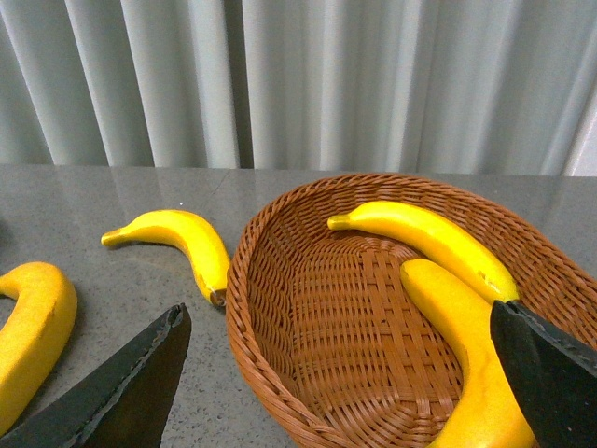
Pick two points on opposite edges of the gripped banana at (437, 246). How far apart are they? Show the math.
Actual size: about 16.5 cm
Endpoints: (356, 208), (514, 282)
Apparent size = sqrt((514 - 356)^2 + (282 - 208)^2) = 174 px
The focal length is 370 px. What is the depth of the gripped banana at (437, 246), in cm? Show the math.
Distance = focal length * actual size / apparent size = 370 * 16.5 / 174 = 35.1 cm
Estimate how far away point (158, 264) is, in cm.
38.7
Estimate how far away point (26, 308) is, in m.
0.276
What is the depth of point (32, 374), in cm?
24.6
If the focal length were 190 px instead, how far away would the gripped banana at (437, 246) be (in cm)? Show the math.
Distance = focal length * actual size / apparent size = 190 * 16.5 / 174 = 18.0 cm
